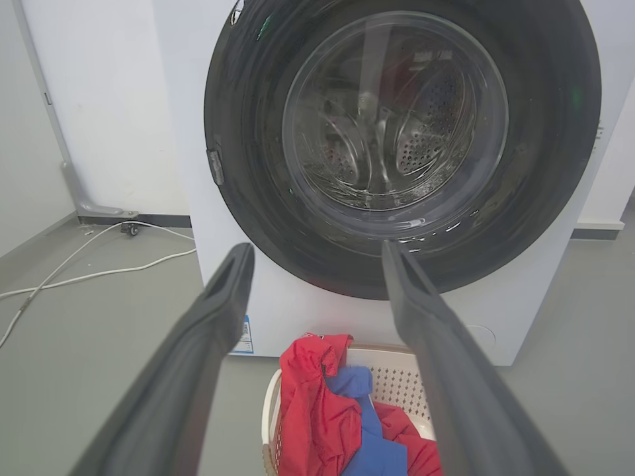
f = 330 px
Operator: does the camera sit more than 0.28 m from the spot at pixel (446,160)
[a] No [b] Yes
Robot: [b]
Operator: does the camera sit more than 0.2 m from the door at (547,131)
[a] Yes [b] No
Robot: [a]
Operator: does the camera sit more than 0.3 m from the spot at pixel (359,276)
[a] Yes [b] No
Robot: [a]
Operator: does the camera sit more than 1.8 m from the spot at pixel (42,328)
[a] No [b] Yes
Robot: [a]
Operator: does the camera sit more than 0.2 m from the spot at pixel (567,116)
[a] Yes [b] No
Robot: [a]
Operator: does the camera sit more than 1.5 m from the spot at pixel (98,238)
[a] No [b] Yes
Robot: [a]
